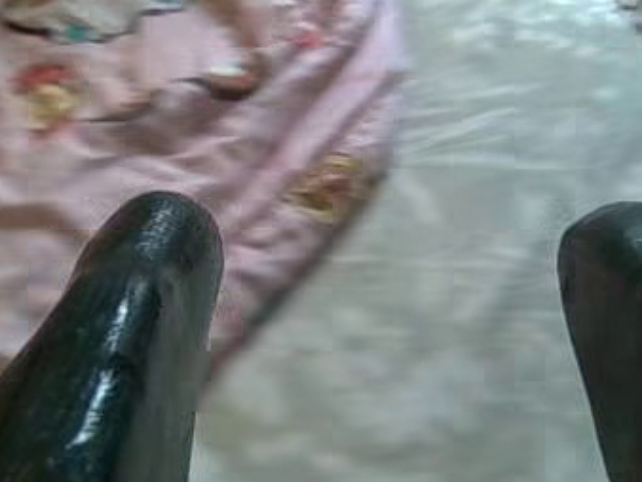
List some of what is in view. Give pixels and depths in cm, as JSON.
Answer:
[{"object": "blanket", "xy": [10, 107], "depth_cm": 65.2}]

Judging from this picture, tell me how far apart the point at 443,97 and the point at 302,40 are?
14.7 cm

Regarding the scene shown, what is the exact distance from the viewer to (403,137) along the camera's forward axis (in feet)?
2.249

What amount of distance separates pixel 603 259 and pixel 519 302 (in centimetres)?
47.0

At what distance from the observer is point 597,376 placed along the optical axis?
0.093 meters

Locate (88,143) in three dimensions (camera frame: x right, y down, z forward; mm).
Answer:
(-173, -73, 564)

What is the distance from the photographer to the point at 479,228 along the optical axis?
601 millimetres

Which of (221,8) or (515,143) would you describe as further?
(221,8)

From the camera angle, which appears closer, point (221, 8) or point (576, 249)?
point (576, 249)

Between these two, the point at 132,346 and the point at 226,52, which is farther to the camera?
the point at 226,52

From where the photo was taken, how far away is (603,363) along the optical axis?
9.1 cm

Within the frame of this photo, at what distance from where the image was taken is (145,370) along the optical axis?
0.224 feet

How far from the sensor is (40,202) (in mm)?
516

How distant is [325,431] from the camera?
464mm

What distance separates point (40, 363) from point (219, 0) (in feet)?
2.602

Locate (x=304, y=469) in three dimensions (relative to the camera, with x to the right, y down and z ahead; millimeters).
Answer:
(-10, 131, 446)

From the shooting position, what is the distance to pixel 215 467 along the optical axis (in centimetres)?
44.5

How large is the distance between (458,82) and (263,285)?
341mm
